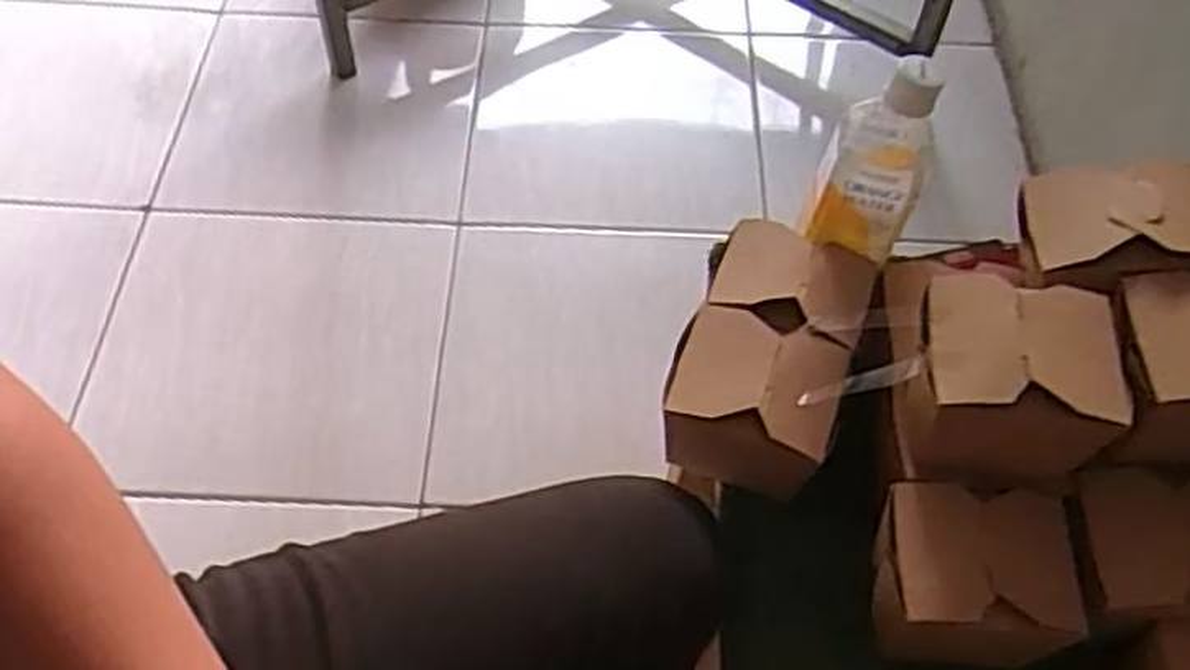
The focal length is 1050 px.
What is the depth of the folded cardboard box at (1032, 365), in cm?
58.8
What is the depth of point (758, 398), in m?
0.618
